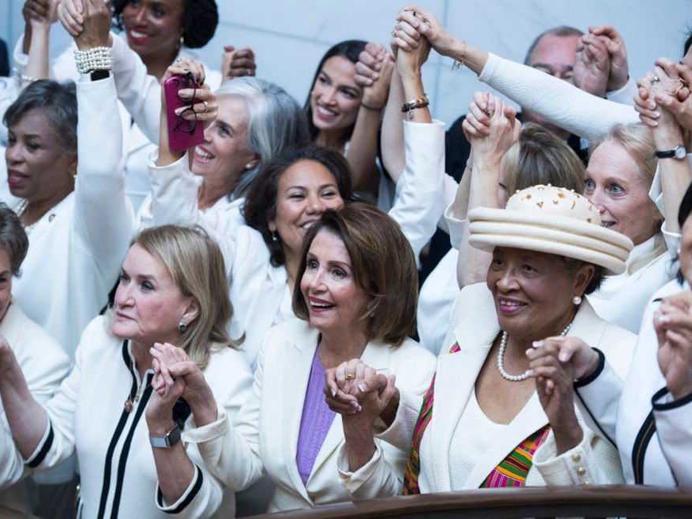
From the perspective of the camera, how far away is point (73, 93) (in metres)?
8.08

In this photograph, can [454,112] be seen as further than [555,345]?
Yes

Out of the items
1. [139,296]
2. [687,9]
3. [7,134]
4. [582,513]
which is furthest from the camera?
[687,9]

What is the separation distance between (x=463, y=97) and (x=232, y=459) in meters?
5.78

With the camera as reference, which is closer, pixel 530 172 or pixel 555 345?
pixel 555 345

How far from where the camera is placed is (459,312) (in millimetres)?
5809

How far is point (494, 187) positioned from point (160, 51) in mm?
3391

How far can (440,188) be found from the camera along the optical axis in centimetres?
725

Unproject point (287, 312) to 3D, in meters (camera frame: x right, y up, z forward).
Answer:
(-0.19, -0.17, 7.28)

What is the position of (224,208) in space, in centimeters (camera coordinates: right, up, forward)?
(-44, 18, 805)

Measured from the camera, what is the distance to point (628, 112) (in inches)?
280

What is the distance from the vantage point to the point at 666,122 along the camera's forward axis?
590 centimetres

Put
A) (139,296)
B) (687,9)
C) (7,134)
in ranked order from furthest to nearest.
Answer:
1. (687,9)
2. (7,134)
3. (139,296)

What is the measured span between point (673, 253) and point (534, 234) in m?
0.63

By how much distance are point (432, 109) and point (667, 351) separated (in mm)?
7212

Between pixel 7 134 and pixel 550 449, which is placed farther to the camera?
pixel 7 134

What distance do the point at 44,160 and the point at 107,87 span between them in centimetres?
99

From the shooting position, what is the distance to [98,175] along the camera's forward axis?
6.87 meters

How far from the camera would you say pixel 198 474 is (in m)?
6.02

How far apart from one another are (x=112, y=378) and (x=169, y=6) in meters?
2.96

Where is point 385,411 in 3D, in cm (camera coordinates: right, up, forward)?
(10, -39, 582)

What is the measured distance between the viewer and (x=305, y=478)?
236 inches

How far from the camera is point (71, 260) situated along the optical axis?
24.7ft
